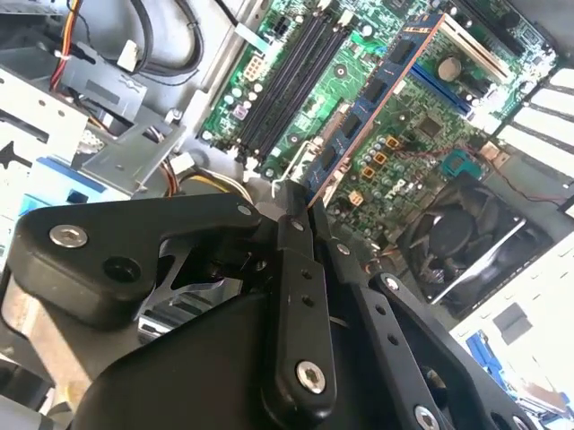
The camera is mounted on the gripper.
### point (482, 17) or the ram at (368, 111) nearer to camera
the ram at (368, 111)

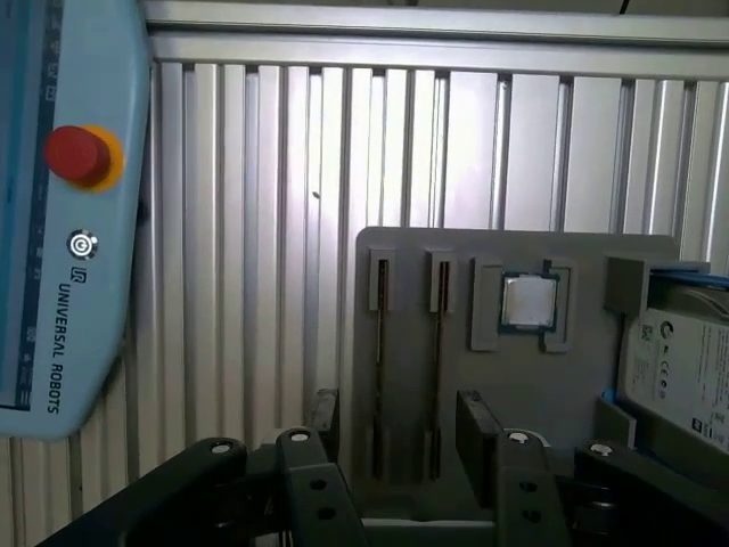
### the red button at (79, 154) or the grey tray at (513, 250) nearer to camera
the red button

